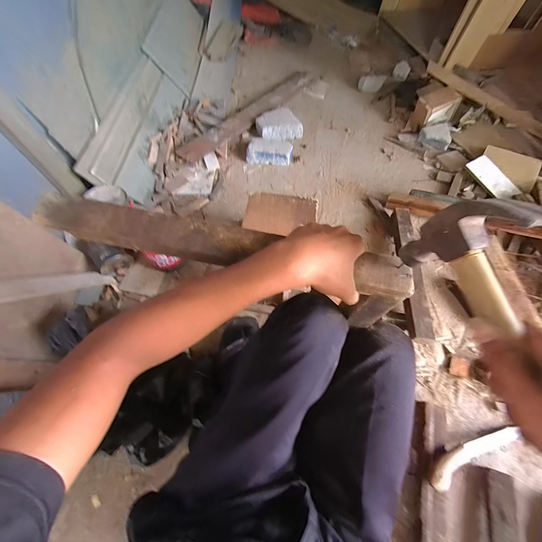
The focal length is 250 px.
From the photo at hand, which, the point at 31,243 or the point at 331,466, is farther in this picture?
the point at 31,243

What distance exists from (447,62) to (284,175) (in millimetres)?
1287

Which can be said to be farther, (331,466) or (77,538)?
(77,538)

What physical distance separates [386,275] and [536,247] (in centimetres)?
108.6

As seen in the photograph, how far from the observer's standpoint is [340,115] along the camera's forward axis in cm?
138.6

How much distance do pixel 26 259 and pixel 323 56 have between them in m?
2.020

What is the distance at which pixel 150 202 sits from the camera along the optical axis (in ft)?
3.453

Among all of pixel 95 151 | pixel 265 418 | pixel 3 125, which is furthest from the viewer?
pixel 95 151

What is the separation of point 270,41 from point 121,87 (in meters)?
1.307

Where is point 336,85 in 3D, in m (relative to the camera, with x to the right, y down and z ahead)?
(0.399, -1.137, 1.514)

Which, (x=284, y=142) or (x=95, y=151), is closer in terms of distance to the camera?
(x=95, y=151)

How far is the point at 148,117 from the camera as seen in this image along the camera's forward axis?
46.38 inches

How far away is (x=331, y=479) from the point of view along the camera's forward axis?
37.4 centimetres

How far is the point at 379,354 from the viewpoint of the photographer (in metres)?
0.404

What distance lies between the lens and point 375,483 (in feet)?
1.171

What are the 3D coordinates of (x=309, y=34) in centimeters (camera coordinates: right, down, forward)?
(28.9, -177.8, 185.9)

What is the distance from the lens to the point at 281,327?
1.363 ft

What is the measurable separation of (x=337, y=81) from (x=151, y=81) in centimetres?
108.0

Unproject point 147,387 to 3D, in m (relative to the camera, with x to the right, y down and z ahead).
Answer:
(-0.320, 0.303, 0.645)

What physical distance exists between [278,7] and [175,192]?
2.079 meters

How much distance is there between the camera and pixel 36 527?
173 mm

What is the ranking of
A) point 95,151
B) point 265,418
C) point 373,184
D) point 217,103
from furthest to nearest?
point 217,103 > point 373,184 > point 95,151 > point 265,418

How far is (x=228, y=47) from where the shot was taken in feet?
5.637
